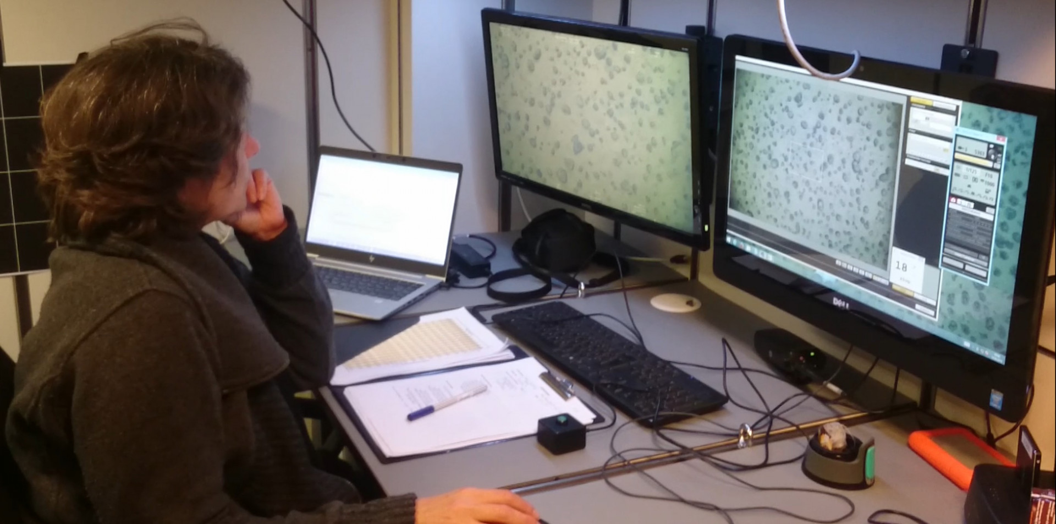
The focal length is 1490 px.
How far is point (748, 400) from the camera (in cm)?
195.8
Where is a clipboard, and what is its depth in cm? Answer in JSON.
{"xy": [419, 456], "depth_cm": 180.1}
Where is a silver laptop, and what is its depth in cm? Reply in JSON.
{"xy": [381, 229], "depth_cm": 239.6}
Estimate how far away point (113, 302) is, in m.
1.593
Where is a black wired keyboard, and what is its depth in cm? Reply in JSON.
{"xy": [610, 364], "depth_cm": 203.1}
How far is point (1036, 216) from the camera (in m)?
1.648
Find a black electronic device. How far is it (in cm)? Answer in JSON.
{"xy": [599, 118], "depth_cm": 233.8}
